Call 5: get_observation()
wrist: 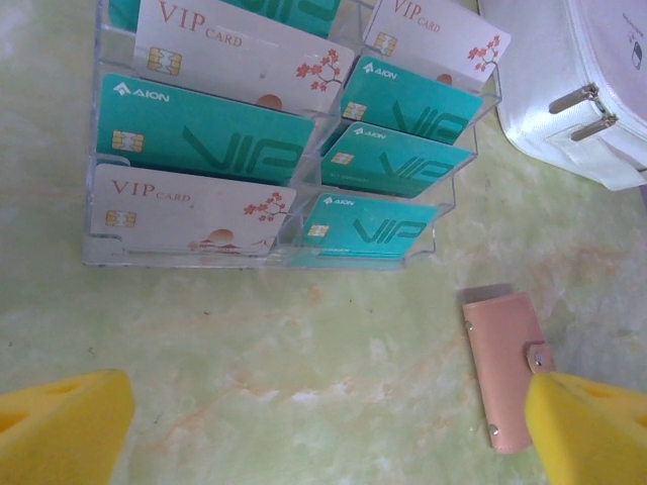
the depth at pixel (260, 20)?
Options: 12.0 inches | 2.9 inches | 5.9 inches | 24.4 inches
5.9 inches

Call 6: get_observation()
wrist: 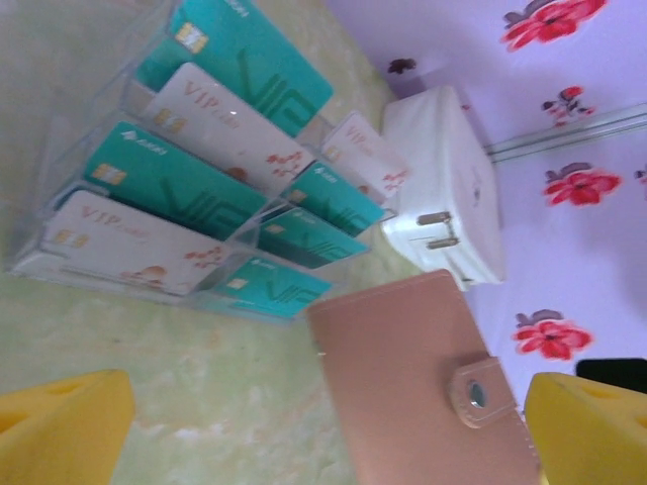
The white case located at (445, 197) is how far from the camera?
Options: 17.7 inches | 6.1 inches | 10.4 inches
17.7 inches

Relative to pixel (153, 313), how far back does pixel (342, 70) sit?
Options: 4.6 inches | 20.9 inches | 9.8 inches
9.8 inches

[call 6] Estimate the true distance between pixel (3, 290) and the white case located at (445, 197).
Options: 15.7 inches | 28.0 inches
15.7 inches

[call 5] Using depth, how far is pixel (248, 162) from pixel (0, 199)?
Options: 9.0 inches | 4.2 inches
4.2 inches

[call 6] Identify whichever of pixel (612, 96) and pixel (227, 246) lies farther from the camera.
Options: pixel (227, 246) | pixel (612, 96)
pixel (612, 96)

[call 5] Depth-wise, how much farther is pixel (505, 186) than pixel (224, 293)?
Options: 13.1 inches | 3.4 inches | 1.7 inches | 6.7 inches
6.7 inches

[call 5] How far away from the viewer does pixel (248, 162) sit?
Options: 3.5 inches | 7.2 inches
7.2 inches

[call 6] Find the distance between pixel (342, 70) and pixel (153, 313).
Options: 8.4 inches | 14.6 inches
14.6 inches

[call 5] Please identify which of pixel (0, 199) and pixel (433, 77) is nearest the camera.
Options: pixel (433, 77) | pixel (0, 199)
pixel (0, 199)

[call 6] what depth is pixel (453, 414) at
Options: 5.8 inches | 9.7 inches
5.8 inches

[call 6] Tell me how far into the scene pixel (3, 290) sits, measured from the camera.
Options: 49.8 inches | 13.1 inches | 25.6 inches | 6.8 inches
6.8 inches

